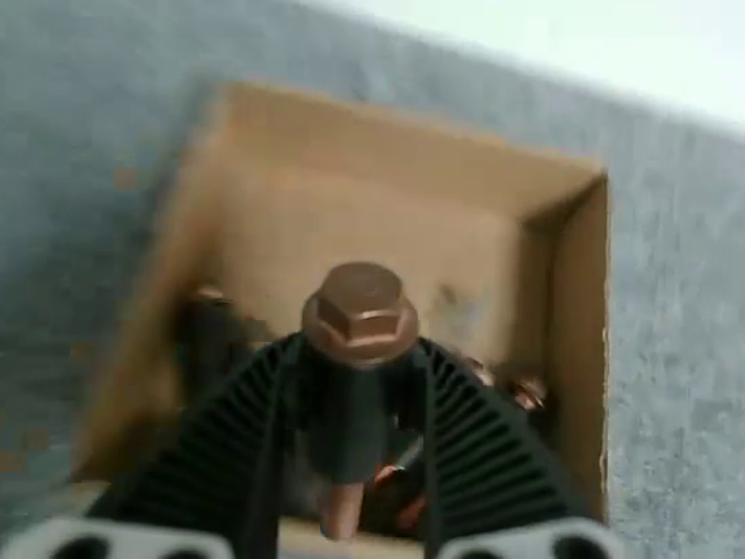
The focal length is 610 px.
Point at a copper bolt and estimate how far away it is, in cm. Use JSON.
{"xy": [361, 320], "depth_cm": 10.5}
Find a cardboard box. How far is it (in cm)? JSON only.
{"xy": [300, 185], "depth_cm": 27.8}
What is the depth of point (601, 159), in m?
0.316
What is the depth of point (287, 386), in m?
0.105
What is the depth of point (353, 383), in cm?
10.7
